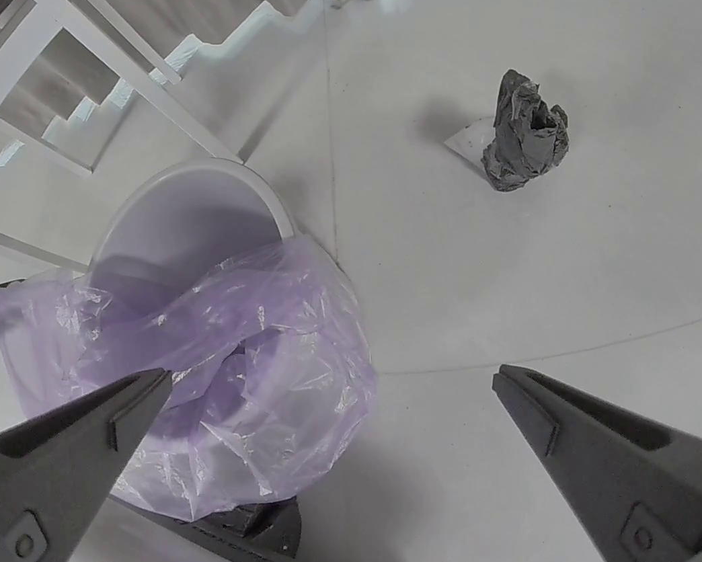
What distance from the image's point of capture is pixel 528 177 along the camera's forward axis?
34.6 cm

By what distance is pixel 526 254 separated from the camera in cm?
39.4

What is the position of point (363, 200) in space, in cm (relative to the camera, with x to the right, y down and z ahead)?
(1.8, -11.1, 47.3)

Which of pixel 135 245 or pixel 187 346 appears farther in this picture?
pixel 135 245

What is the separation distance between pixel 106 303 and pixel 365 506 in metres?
0.359

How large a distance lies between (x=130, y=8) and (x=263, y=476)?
2.983ft

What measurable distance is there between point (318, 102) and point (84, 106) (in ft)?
2.880

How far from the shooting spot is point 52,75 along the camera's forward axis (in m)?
0.669

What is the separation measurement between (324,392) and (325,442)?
3.2 cm

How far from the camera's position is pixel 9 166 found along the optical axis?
0.953 metres

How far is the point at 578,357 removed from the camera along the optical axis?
1.167 ft

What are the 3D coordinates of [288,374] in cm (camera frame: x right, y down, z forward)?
(-3.2, 4.8, 17.9)

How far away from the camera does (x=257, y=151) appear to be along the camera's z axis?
0.553m

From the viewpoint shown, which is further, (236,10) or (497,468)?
(236,10)

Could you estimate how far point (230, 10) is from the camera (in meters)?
0.578

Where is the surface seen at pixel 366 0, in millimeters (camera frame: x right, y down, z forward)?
(41, -561, 557)

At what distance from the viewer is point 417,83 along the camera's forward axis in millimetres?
484

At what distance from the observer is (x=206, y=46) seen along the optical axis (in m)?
0.684

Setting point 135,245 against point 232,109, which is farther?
point 232,109

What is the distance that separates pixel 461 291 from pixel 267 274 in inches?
11.53

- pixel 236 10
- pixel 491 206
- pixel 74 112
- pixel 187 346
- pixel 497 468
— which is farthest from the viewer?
pixel 74 112

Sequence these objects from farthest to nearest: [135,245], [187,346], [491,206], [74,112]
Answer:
[74,112]
[491,206]
[135,245]
[187,346]

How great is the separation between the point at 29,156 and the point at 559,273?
154.1 centimetres
